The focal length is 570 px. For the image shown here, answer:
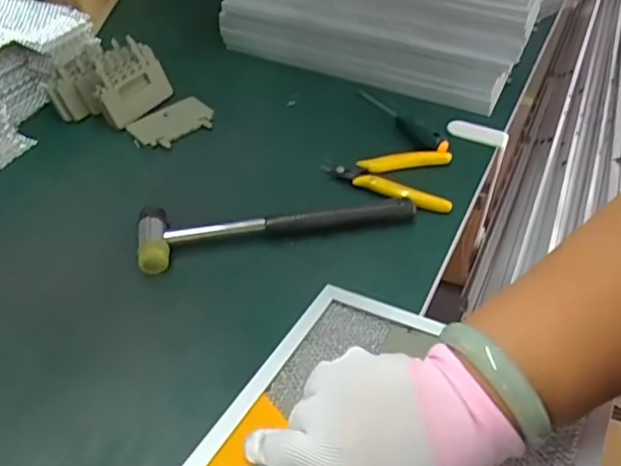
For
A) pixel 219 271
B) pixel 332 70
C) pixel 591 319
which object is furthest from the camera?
pixel 332 70

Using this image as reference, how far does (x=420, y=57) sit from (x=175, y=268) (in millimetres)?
341

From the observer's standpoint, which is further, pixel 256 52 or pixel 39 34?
pixel 256 52

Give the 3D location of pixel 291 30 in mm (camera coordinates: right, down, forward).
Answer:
(-22, -236, 658)

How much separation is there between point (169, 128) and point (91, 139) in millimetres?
80

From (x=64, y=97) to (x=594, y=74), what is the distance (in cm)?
74.1

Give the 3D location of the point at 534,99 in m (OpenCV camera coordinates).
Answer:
(0.360, -0.215, 0.912)

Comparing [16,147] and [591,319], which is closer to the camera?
[591,319]

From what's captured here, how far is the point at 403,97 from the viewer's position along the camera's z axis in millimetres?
640

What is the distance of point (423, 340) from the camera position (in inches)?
15.52

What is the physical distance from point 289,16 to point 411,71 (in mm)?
154

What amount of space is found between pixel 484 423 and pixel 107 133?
18.61 inches

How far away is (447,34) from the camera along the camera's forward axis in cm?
57.1

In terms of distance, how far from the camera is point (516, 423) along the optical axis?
272 mm

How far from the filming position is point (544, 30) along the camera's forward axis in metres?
0.806

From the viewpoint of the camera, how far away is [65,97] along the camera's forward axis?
0.591 metres

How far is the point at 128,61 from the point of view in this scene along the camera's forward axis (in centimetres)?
60.4

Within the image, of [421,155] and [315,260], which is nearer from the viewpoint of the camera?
[315,260]

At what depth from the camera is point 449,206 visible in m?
0.504

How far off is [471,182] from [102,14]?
0.508m

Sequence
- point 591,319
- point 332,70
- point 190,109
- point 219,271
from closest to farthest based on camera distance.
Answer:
point 591,319, point 219,271, point 190,109, point 332,70

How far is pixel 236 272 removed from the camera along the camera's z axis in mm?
461

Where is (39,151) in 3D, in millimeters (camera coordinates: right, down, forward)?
(-273, -82, 569)
